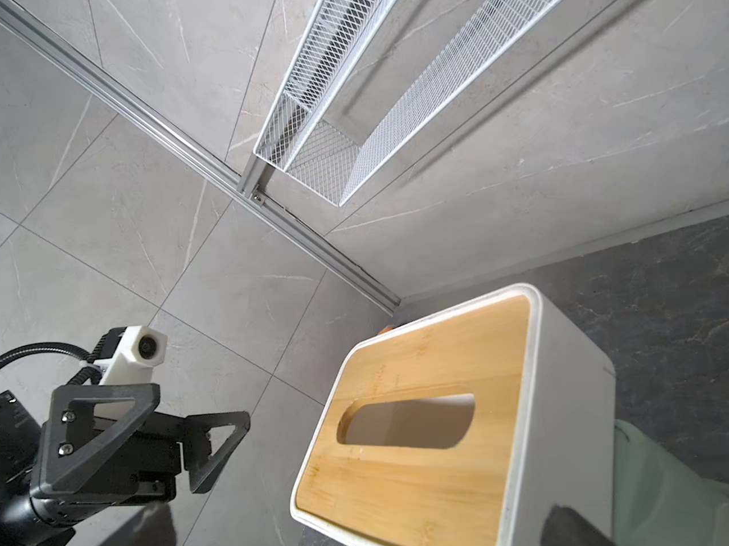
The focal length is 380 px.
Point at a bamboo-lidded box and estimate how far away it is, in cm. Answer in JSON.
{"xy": [472, 381], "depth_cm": 17.8}
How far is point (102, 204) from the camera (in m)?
0.705
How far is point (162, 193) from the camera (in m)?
0.757
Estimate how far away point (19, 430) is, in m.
0.303
